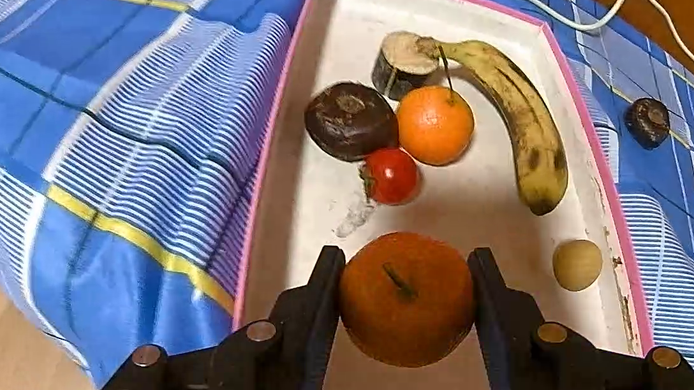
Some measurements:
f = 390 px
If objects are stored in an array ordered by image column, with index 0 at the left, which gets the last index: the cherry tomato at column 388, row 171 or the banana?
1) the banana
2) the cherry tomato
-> 1) the banana
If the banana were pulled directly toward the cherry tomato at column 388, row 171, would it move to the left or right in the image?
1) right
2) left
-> 2) left
